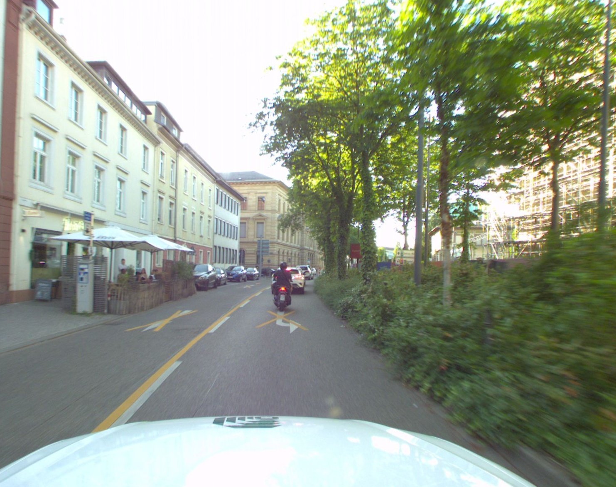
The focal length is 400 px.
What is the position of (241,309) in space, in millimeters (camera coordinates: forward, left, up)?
(13995, 2452, -2313)

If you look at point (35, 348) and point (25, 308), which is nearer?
point (35, 348)

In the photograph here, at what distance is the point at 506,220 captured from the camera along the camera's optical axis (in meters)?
36.9

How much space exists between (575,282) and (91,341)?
798 centimetres

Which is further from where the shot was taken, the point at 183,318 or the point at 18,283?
the point at 18,283

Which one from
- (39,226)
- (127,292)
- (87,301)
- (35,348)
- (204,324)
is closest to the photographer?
(35,348)

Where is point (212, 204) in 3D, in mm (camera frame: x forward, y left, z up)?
(44856, 11269, 4324)

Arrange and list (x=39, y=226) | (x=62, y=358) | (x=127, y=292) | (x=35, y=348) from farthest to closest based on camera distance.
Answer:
(x=39, y=226)
(x=127, y=292)
(x=35, y=348)
(x=62, y=358)

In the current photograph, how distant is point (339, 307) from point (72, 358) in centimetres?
725

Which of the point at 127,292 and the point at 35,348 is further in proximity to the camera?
the point at 127,292

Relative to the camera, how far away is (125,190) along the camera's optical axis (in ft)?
73.7

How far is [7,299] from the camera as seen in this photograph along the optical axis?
12056 mm

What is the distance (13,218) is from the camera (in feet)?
40.9

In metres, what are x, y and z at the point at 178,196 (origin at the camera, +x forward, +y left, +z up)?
(32.79, 11.14, 3.90)

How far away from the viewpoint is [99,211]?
1909 cm

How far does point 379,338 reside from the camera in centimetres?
751

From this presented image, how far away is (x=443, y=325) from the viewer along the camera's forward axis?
19.6 feet

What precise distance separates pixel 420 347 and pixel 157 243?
15.7 meters

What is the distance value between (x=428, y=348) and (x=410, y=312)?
5.30 feet

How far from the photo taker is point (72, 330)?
887 cm

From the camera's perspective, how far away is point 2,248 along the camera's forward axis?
11.9 metres

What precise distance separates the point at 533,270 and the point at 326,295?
912 cm

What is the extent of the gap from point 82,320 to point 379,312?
808 cm
